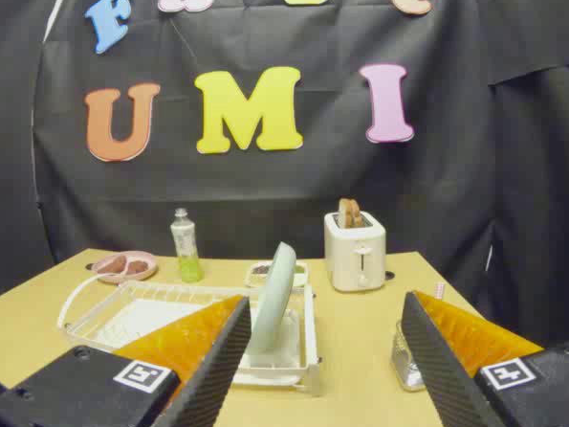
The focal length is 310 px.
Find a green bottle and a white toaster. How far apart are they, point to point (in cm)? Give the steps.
Green bottle: at (186, 246), depth ≈ 71.7 cm
White toaster: at (356, 251), depth ≈ 66.2 cm
Offset across the image ≈ 42.7 cm
Depth offset = 71.7 - 66.2 = 5.5 cm
Straight-line distance = sqrt(offset across the image^2 + depth offset^2) = sqrt(42.7^2 + 5.5^2) = 43.1 cm
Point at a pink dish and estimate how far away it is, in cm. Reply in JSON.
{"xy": [132, 270], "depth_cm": 69.4}
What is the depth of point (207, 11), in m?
0.91
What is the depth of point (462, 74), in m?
1.02
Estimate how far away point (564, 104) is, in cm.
63.0
